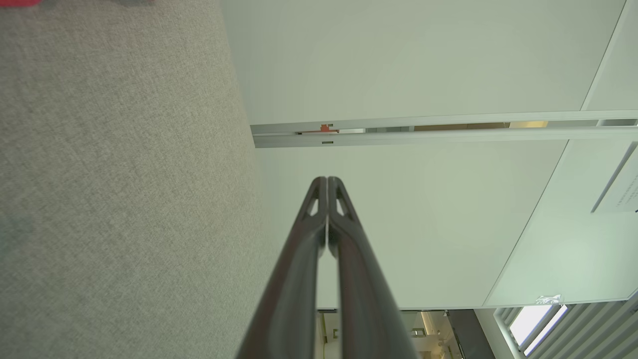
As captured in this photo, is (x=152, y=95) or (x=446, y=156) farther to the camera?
(x=446, y=156)

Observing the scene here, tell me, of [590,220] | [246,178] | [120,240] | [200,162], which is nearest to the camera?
[120,240]

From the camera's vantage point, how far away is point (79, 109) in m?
0.136

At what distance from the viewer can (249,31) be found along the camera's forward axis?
0.612 meters

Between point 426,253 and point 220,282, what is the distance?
36.64 inches

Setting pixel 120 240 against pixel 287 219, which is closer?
pixel 120 240

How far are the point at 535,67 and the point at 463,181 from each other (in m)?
0.376

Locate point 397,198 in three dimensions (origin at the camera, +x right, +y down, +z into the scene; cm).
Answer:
(27.8, 9.8, 85.9)

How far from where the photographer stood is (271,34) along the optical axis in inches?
24.13

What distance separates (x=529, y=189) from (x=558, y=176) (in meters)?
0.097

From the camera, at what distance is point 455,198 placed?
0.852m

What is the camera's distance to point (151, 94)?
18.9 centimetres

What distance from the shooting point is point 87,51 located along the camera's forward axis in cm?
14.0

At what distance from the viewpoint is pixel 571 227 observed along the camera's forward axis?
0.908m

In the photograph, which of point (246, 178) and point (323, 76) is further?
point (323, 76)

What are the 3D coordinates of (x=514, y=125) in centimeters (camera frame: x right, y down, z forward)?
(59.1, -13.7, 71.6)

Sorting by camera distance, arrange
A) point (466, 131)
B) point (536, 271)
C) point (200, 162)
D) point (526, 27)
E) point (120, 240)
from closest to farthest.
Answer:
point (120, 240) < point (200, 162) < point (526, 27) < point (466, 131) < point (536, 271)

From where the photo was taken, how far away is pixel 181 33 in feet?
0.746

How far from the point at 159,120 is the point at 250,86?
0.530 metres

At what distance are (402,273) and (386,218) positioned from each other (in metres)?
0.338

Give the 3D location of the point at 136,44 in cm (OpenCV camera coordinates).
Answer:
(-13.5, -9.4, 17.6)

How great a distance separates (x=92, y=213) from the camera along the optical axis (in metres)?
0.142

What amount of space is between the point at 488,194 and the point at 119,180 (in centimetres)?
99.6
